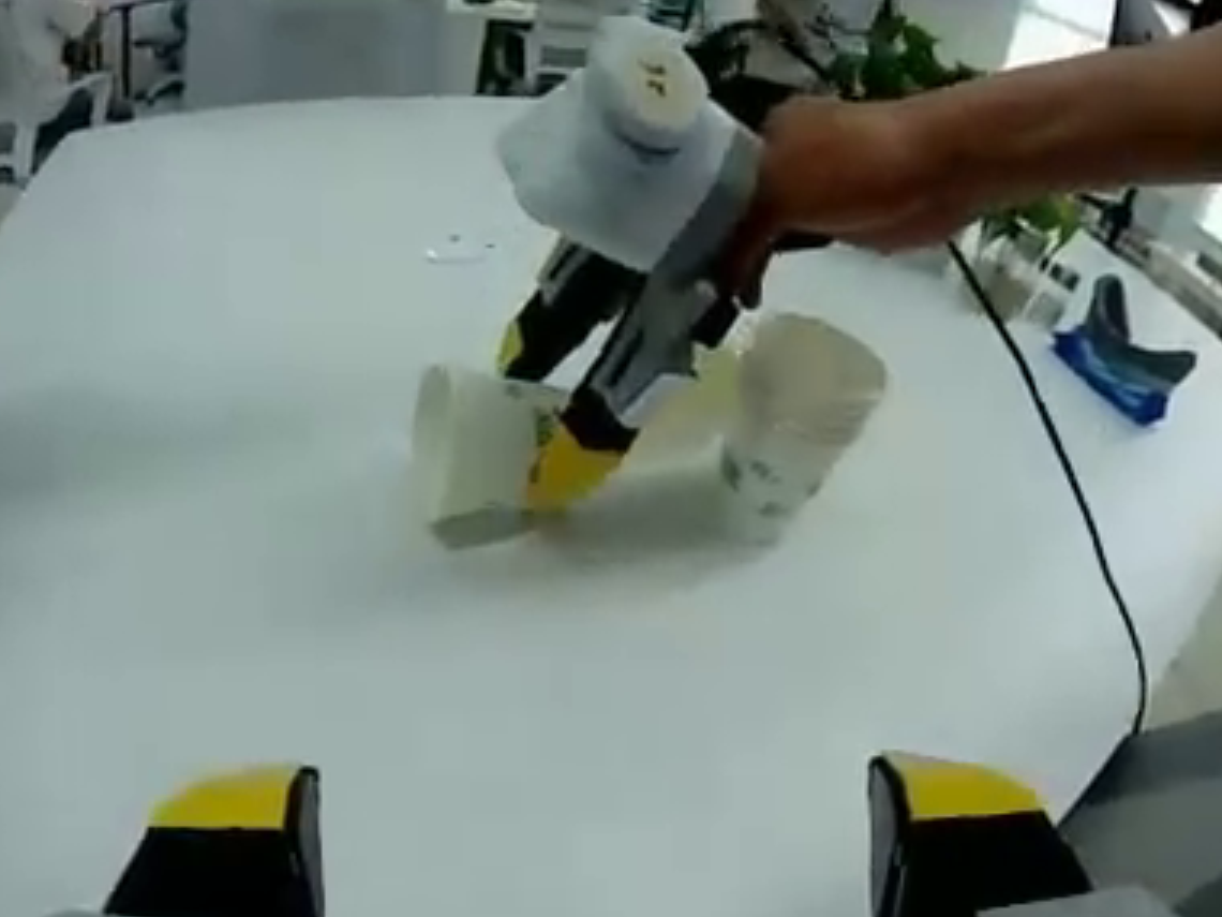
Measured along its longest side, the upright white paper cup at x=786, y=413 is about 0.102 m.
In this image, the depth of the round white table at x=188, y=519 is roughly 0.309 m.
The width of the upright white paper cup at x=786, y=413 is 0.067 m.
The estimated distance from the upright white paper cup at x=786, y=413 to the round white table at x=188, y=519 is 0.307 m.
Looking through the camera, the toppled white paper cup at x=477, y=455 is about 0.312 m away.
